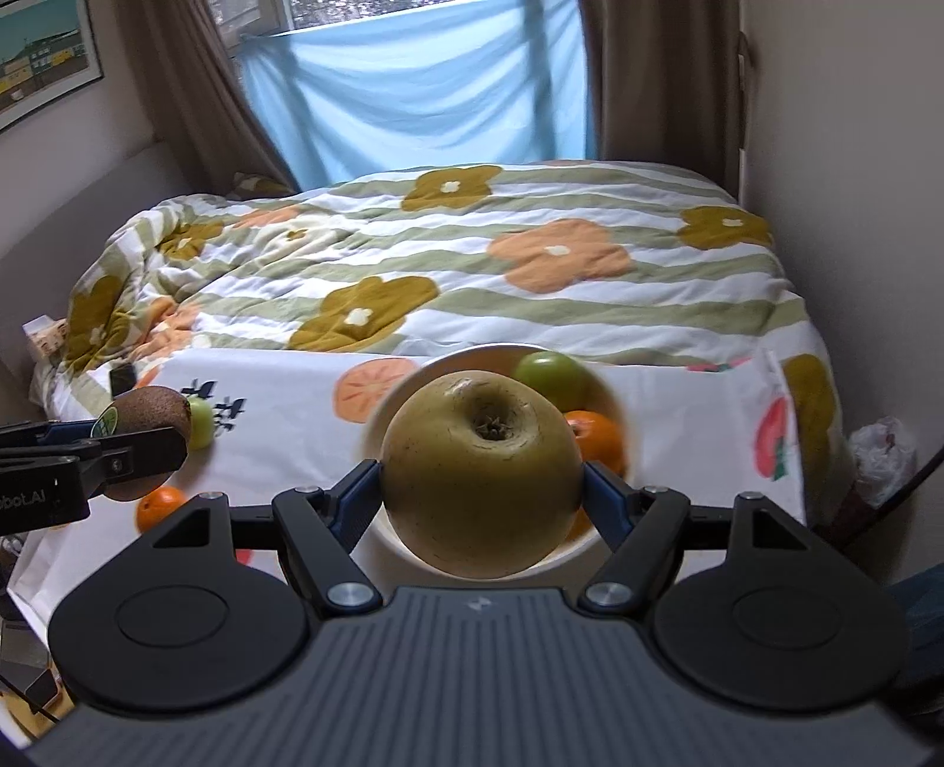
Input: If some code reports x(the green fruit @ <552, 372>) < x(the dark phone) for this photo, which way across the image, left or right, does its x-axis run?
Output: left
Input: If a crop box centered on the dark phone were slid until it was centered on the green fruit @ <552, 372>, would it slide right or left?
Output: right
